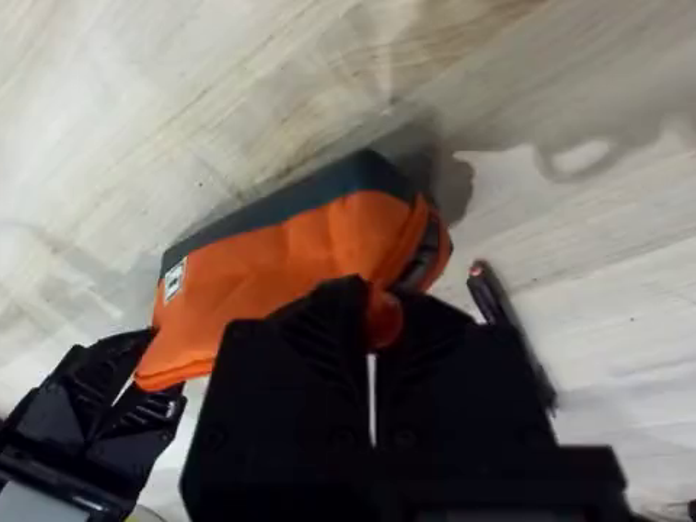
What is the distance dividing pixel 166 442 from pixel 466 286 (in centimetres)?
23.4

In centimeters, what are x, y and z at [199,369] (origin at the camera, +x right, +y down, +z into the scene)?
(-7.5, 5.4, 27.1)

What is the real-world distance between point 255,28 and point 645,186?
0.197 m

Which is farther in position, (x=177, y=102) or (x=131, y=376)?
(x=131, y=376)

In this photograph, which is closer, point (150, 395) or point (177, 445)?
point (150, 395)

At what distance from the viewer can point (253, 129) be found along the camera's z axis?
0.291m

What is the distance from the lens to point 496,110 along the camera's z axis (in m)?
0.240

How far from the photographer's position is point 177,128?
1.008ft

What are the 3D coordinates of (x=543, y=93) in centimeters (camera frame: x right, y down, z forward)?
(8.5, -7.3, 22.7)

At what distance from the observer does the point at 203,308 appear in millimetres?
283

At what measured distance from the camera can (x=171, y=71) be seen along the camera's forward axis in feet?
0.924

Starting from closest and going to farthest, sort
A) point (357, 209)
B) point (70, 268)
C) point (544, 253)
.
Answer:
point (357, 209) < point (544, 253) < point (70, 268)

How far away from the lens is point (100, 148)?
1.112 ft

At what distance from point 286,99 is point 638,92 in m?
0.163

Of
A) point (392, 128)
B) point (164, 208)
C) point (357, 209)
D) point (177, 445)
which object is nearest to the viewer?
point (357, 209)

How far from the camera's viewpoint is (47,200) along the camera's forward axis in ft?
1.295

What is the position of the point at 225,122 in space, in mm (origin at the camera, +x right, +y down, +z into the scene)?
(-67, -76, 294)

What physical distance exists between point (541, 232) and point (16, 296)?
1.576 ft

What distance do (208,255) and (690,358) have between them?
28.9 cm

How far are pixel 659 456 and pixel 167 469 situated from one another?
585 mm

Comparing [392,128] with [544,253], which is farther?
[544,253]

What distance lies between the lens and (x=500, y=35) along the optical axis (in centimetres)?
21.7

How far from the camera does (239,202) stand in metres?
0.333
